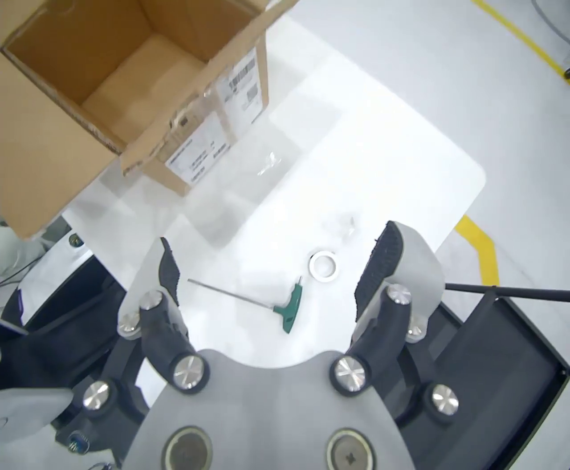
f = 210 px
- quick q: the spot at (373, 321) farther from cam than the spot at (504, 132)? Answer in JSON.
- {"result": false}
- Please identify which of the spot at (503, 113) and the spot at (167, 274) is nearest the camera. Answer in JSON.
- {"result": "spot at (167, 274)"}
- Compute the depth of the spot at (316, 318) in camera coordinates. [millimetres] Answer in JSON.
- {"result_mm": 344}
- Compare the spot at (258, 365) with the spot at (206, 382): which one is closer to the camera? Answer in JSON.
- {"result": "spot at (206, 382)"}
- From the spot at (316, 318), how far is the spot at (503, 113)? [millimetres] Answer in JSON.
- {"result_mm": 1662}
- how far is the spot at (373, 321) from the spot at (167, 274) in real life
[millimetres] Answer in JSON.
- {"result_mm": 90}
